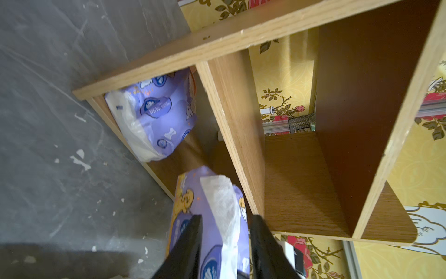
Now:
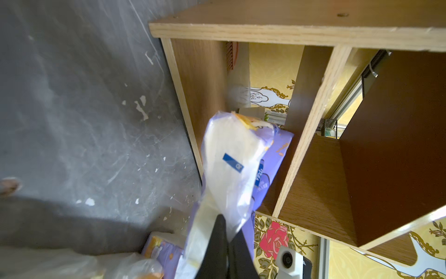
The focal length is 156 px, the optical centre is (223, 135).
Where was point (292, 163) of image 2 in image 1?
[236, 169]
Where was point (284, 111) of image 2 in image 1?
[269, 119]
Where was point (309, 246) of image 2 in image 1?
[334, 253]
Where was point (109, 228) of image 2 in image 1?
out of view
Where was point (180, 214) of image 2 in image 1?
[161, 253]
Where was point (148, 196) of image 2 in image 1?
[108, 241]
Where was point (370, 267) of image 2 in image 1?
[409, 259]
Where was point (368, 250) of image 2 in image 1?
[362, 237]
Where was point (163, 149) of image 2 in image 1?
[119, 191]
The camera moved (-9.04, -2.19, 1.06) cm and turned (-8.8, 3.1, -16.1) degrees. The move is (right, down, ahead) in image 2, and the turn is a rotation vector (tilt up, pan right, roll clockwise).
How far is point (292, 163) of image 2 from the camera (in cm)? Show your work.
Same point in image 1: (236, 169)
Lens distortion: small
With the camera's turn undone = (236, 169) rotated by (8.8, -3.1, 16.1) degrees = (221, 146)
Parallax in x = 221 - 292 = -71 px
Pixels from centre = 221 - 223 = -2 px
Depth = (focal length * move right - pixels from centre * move ahead) / parallax = (156 * (-9.04) - (-2) * 1.06) / (-71) = (-1410.24 - (-2.12)) / (-71) = -1408.12 / (-71) = 19.8 cm
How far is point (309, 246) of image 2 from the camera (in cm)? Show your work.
Same point in image 1: (334, 253)
Lens distortion: small, but non-square pixels can throw off triangulation
Depth ≈ 60.7 cm
